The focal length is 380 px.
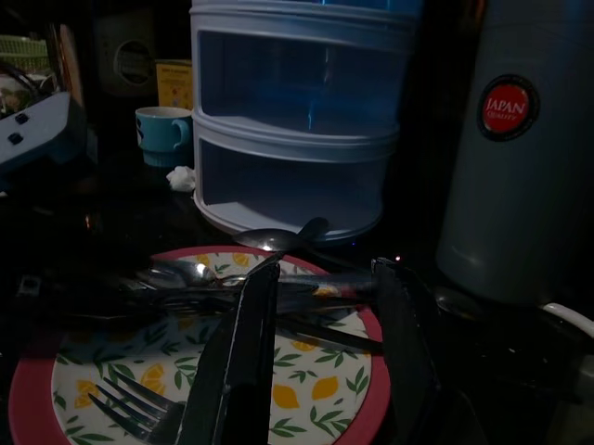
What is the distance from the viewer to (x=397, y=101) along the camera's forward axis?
0.421 m

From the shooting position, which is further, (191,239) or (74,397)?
(191,239)

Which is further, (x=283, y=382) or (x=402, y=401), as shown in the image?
(x=283, y=382)

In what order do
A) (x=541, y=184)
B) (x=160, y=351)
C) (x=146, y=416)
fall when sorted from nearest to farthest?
(x=146, y=416) < (x=160, y=351) < (x=541, y=184)

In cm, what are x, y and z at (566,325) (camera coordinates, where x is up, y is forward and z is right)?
(-8.8, 30.3, 21.8)

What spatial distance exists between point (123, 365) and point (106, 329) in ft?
0.106

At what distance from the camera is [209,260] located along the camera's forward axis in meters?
0.306

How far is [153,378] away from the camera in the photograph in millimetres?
209

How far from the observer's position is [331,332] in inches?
9.39

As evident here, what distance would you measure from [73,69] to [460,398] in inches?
26.38

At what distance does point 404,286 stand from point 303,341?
165 millimetres

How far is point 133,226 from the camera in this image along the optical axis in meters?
0.404

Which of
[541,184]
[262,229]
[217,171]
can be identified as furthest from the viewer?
[217,171]

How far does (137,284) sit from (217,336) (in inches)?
8.21

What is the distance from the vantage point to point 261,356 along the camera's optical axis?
0.235 ft

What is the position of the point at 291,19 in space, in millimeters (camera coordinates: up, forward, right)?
(154, 292, -4)

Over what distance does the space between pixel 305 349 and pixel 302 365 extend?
0.012 m

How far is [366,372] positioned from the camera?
0.216 metres

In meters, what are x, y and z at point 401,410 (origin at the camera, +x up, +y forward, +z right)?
(-0.040, 0.077, 0.021)

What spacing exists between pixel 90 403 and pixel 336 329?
0.145m

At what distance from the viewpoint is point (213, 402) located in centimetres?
6.3

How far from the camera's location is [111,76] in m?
0.587

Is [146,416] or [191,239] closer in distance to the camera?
[146,416]
